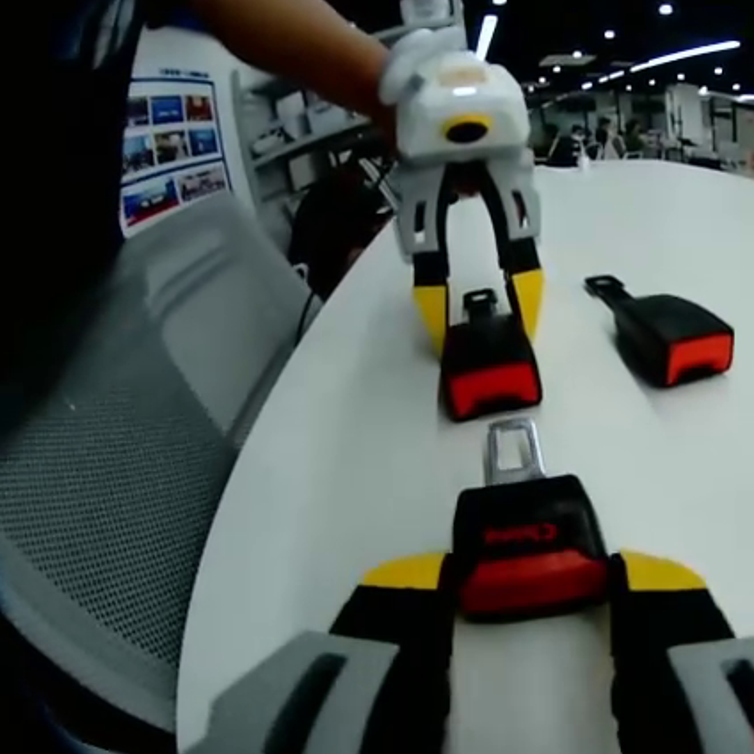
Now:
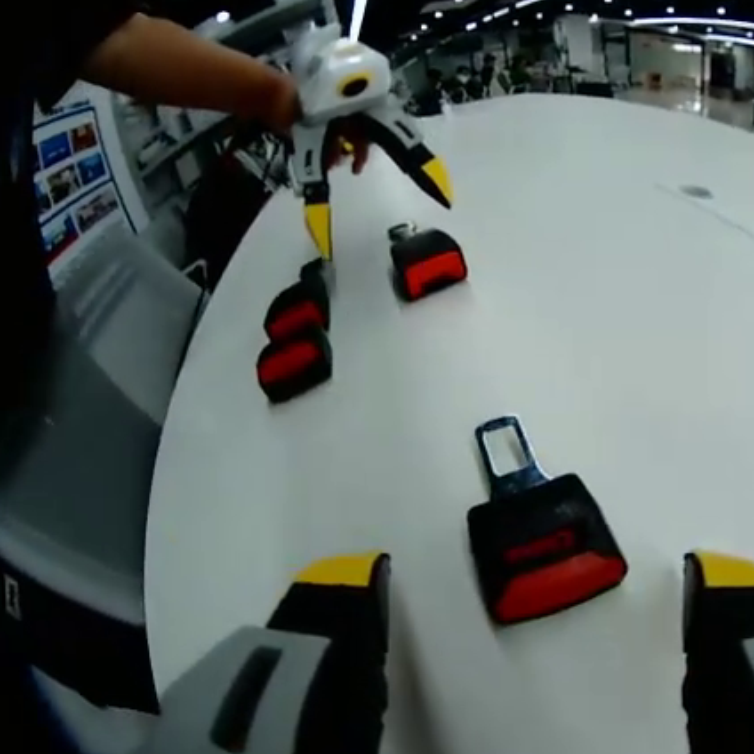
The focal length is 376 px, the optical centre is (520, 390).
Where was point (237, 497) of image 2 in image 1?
hidden
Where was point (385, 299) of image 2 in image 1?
[614, 371]
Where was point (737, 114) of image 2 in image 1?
out of view
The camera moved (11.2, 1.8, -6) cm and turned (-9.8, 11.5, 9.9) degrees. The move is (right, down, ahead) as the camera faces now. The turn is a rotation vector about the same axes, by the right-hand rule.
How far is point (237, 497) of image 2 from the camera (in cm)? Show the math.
In image 1: hidden, so can't triangulate
Estimated depth ≈ 17.0 cm
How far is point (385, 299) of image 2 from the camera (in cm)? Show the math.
In image 1: (614, 371)
Lens distortion: too large to triangulate
Estimated depth ≈ 27.4 cm
